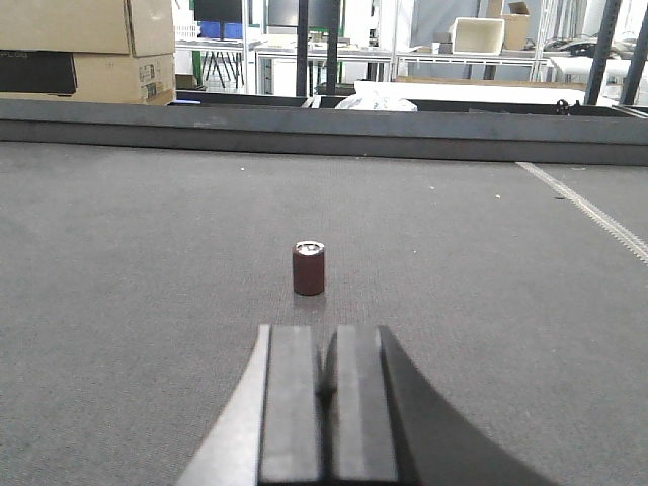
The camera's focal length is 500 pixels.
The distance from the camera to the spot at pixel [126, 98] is 959 mm.
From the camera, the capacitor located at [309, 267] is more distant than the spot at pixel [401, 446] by 369 mm.
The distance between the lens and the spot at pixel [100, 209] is 638 mm.
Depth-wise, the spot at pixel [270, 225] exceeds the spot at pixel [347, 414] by 518 mm.
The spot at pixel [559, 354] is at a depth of 385 mm.
